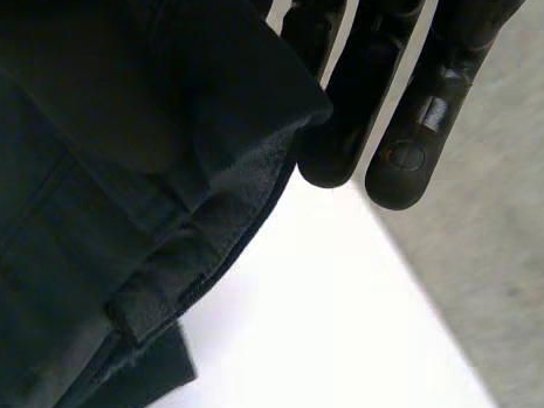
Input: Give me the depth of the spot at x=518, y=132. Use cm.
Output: 58.4 cm
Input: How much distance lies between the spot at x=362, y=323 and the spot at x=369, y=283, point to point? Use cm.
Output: 6.4 cm
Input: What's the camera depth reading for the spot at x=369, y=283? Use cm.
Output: 60.6 cm
